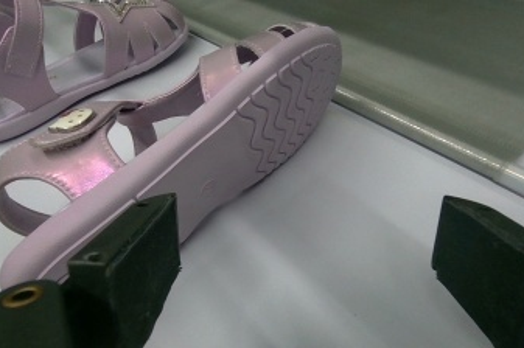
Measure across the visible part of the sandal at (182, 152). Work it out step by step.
Actual span ≈ 16.5 cm
Edges: (7, 226), (335, 88)
Span in the image = √((335 − 7)² + (226 − 88)²) = 356 px
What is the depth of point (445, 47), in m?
0.239
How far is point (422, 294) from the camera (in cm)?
13.6
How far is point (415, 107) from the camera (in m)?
0.202
